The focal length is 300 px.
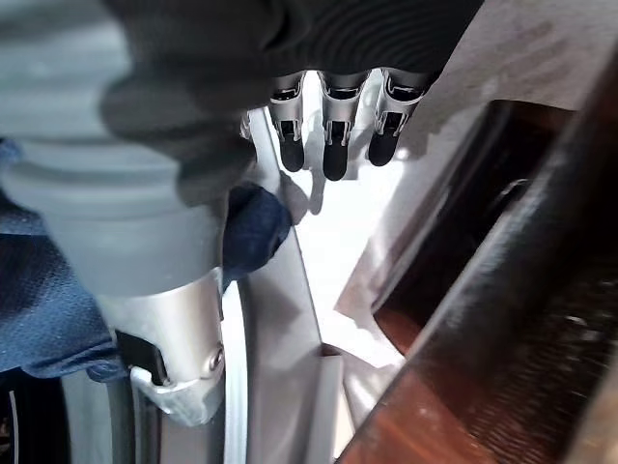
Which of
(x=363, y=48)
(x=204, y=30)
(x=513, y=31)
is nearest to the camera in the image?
(x=204, y=30)

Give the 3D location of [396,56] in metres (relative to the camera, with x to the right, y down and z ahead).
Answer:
(0.025, -0.046, 0.074)

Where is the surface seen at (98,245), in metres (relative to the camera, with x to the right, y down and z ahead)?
(-0.039, 0.000, 0.061)

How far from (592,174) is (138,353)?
0.195m

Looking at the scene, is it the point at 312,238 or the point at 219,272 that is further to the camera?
the point at 312,238

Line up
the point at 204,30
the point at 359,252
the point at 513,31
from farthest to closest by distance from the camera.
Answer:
the point at 359,252
the point at 513,31
the point at 204,30

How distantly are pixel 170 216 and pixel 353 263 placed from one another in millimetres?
417

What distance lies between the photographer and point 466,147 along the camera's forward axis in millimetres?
365

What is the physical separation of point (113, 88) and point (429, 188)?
408 mm

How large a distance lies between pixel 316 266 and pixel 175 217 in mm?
422

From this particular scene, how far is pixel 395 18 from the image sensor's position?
2.55 inches

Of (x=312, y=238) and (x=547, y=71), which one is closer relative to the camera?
(x=547, y=71)

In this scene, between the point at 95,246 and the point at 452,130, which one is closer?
the point at 95,246

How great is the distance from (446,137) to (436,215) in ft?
0.313

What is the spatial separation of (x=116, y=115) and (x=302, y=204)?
15.80 inches

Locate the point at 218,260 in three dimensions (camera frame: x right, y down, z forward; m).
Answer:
(-0.020, 0.004, 0.078)

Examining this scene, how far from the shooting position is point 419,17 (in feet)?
0.217

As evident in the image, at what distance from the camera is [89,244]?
6.0 cm

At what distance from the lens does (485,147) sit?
13.09 inches

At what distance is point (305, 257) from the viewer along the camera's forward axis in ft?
1.563

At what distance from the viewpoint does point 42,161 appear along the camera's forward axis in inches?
2.01

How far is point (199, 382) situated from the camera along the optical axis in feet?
0.288

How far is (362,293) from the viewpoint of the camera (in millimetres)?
474
